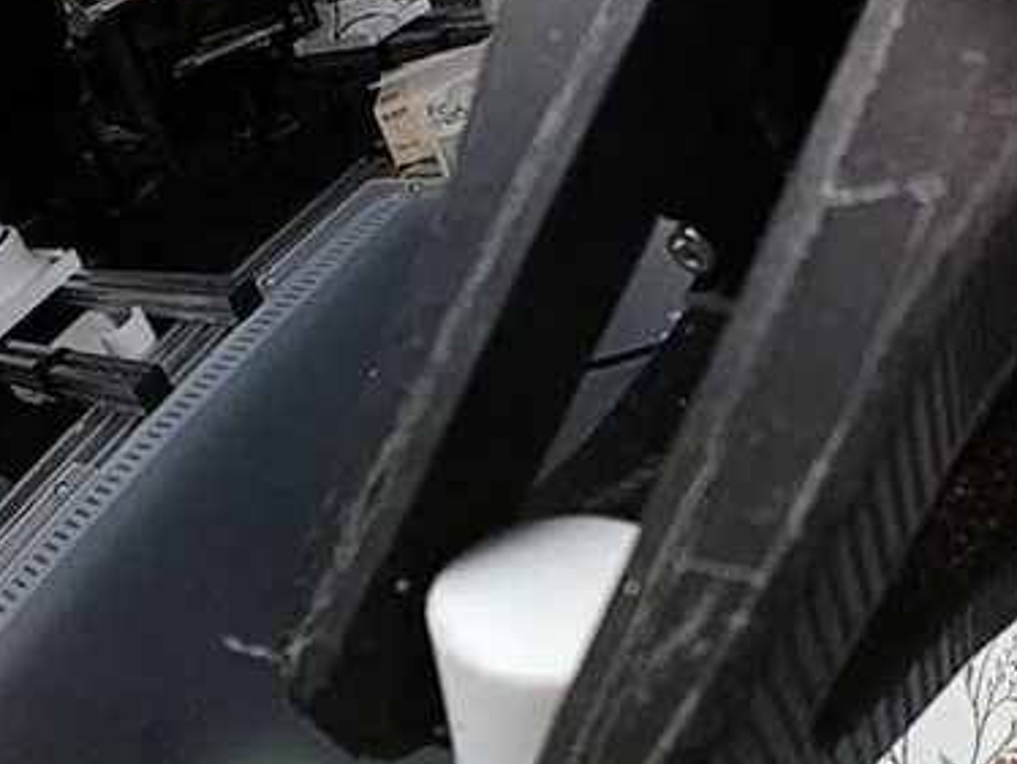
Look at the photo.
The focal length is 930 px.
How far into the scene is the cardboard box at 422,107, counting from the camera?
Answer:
827 mm.
